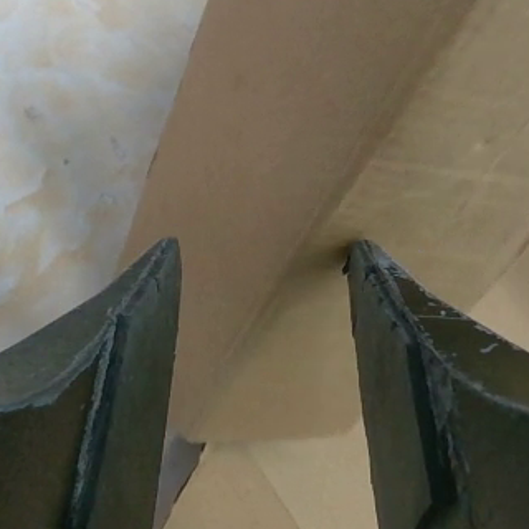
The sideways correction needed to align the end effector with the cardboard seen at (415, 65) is one inch to the right.
